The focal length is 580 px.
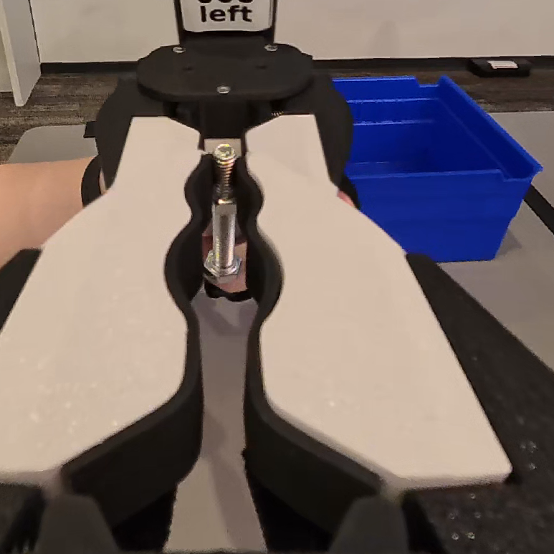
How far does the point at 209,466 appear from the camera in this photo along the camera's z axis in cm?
37.7

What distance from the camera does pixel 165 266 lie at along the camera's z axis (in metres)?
0.091

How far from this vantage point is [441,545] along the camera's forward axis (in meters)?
0.063

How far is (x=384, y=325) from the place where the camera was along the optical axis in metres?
0.084

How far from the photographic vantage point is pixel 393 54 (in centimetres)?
294.7

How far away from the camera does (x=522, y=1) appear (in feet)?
9.398
